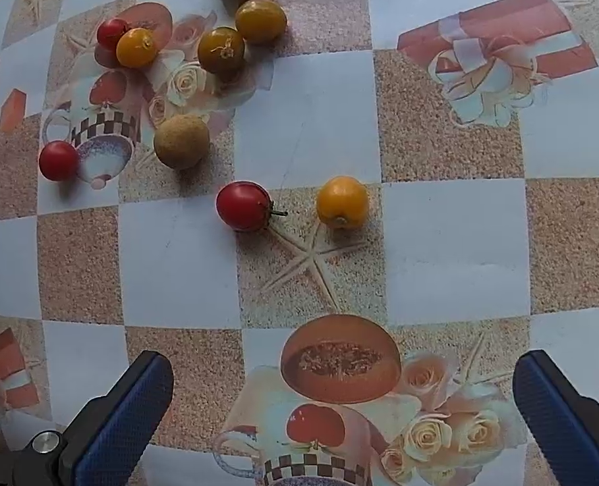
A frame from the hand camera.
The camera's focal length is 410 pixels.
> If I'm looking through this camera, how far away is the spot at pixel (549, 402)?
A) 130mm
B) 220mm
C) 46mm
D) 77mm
D
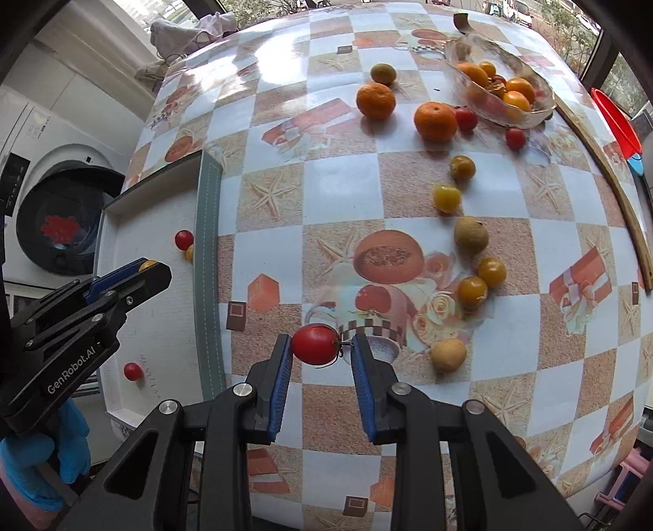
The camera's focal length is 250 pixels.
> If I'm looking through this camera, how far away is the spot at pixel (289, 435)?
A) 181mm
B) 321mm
A
